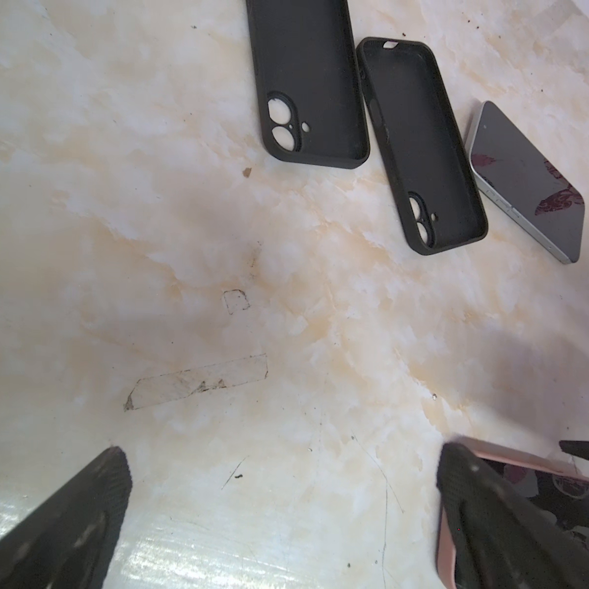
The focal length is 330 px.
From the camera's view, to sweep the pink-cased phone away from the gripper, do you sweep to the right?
yes
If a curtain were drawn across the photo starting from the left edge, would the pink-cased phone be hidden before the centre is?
no
